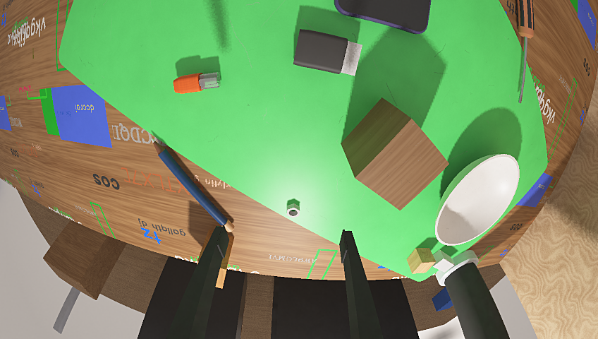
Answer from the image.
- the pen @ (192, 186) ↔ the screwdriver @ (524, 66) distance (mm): 377
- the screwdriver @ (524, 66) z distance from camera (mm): 127
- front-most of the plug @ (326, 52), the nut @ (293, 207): plug
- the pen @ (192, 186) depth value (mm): 202
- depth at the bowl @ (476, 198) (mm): 227
